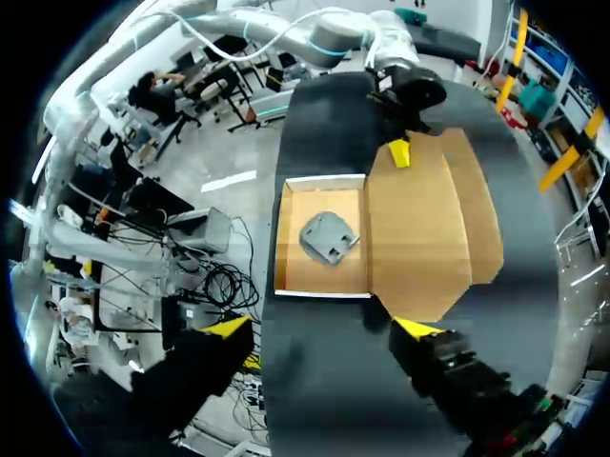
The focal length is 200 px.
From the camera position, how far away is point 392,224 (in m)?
0.27

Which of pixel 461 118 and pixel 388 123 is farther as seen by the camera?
pixel 461 118

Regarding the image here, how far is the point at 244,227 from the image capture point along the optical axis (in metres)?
1.17

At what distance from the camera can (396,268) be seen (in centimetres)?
25.5

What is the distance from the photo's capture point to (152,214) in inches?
40.98

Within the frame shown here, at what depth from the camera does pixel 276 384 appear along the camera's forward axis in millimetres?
288

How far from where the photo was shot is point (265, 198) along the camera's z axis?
1.32 m

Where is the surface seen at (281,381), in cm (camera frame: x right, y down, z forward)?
(-6.5, 24.2, 28.8)

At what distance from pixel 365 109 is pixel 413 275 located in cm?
42.5

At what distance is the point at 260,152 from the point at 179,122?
2.06 meters

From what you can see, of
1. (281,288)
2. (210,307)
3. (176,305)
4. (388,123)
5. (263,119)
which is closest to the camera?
(388,123)

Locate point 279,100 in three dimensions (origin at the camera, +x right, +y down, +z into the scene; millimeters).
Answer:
(-314, -1162, 1283)

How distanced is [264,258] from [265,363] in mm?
815

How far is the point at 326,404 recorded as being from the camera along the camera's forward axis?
263 millimetres

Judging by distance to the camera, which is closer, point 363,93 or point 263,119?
point 363,93

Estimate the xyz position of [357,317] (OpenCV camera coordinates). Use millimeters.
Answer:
(62, 116, 297)

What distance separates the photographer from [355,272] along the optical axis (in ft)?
1.03

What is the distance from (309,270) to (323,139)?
294mm

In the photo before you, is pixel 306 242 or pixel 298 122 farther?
pixel 298 122

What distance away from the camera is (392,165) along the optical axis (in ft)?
0.90

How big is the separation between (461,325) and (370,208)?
257 mm

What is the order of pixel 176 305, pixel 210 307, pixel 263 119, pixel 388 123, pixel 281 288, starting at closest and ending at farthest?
pixel 388 123 < pixel 281 288 < pixel 176 305 < pixel 210 307 < pixel 263 119

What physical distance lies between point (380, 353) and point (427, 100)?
1.303 ft
